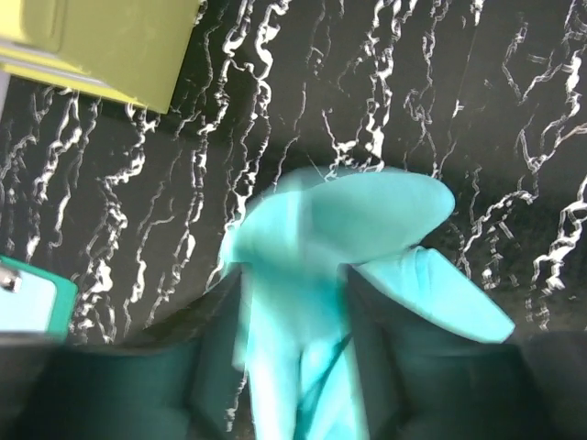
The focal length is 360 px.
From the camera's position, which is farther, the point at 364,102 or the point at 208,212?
the point at 208,212

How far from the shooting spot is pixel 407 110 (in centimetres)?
36.4

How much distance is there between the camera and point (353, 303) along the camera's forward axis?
0.13m

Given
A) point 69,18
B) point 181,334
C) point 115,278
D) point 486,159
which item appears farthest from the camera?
point 115,278

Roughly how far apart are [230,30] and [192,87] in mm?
80

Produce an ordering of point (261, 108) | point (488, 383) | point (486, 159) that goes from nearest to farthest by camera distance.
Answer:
1. point (488, 383)
2. point (486, 159)
3. point (261, 108)

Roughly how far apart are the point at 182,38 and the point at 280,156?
19.0 centimetres

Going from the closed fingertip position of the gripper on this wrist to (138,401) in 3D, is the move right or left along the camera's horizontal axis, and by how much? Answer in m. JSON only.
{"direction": "left", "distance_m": 0.023}

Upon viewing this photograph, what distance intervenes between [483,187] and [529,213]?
0.153 ft

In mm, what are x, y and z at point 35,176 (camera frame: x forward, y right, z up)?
(485, -358, 65)

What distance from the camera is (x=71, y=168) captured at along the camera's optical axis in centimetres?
47.0

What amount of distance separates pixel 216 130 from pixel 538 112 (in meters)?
0.33

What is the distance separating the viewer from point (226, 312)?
11.0 cm

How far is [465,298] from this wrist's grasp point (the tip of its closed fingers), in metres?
0.24

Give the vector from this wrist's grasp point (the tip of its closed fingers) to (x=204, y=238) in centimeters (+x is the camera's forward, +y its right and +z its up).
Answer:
(26.7, -10.6, 0.2)

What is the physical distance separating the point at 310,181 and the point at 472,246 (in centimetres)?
17.4

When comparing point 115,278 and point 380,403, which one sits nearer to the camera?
point 380,403

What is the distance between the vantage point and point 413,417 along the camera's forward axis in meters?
0.07

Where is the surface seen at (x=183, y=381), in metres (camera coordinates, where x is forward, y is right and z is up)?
(0.070, -0.022, -0.031)

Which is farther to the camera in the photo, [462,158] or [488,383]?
[462,158]

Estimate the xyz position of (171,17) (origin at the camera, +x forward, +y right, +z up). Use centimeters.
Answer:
(39.7, -14.1, 23.0)

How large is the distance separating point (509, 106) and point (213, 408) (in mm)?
370

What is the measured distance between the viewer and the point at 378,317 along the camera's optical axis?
90 millimetres

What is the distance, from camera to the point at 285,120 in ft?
1.30

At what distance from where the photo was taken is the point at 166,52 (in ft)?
1.33

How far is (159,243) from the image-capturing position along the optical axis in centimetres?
43.1

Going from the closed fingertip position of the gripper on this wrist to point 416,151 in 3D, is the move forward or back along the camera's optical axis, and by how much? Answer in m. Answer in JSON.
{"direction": "forward", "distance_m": 0.211}
